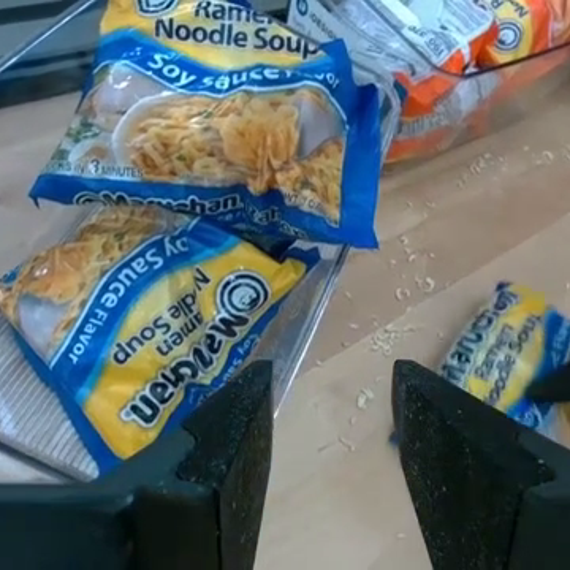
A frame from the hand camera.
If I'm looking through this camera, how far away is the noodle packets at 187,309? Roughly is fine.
0.21 metres.
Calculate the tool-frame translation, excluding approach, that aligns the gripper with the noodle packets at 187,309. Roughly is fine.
Left: 0.05 metres, down: 0.02 metres.
